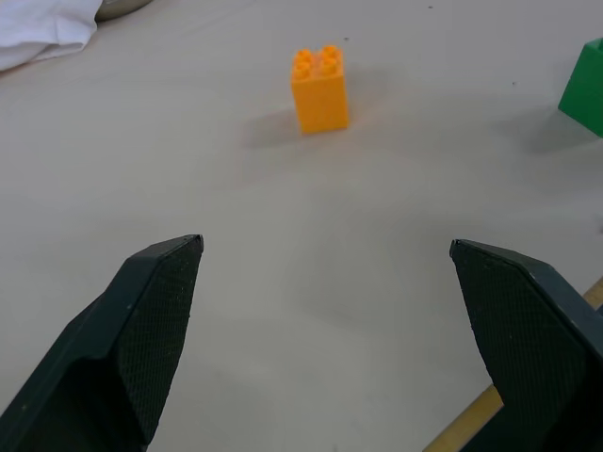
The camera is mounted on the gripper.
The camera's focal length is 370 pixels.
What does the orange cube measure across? 3.3cm
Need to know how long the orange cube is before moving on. 5.1cm
